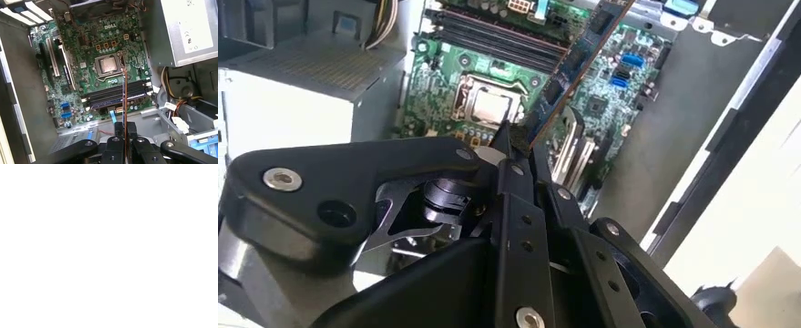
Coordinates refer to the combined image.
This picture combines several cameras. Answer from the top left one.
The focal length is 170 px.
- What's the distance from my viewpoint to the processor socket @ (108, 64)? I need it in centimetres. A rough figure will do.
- 38 centimetres
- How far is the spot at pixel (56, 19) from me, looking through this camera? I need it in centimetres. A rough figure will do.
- 32 centimetres
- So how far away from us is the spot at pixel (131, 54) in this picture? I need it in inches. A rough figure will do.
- 15 inches
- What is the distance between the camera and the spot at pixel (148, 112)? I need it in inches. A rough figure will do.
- 16 inches
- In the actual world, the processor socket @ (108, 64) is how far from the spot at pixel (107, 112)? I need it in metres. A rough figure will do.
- 0.11 metres
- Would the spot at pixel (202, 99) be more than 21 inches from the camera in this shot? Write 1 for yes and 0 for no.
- 0
